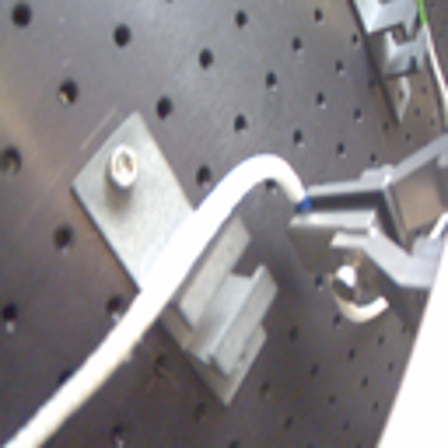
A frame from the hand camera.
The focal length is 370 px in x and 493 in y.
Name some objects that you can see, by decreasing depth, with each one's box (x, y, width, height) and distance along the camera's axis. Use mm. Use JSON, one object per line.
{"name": "silver metal bracket", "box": [354, 0, 73, 122], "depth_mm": 222}
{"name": "silver metal bracket", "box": [74, 116, 202, 290], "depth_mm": 114}
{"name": "silver screw", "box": [108, 144, 28, 45], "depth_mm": 111}

